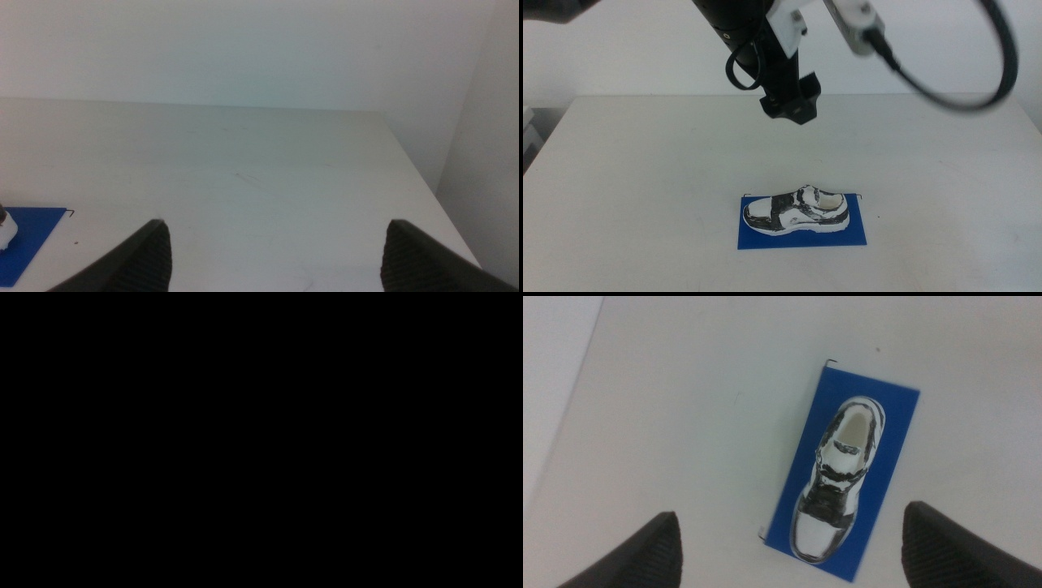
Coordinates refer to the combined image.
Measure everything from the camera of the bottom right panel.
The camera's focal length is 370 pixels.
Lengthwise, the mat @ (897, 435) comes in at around 19 cm.
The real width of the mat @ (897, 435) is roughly 10 cm.
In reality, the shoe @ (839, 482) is 5 cm wide.
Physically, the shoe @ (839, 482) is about 17 cm in length.
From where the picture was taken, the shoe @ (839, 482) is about 32 cm away.
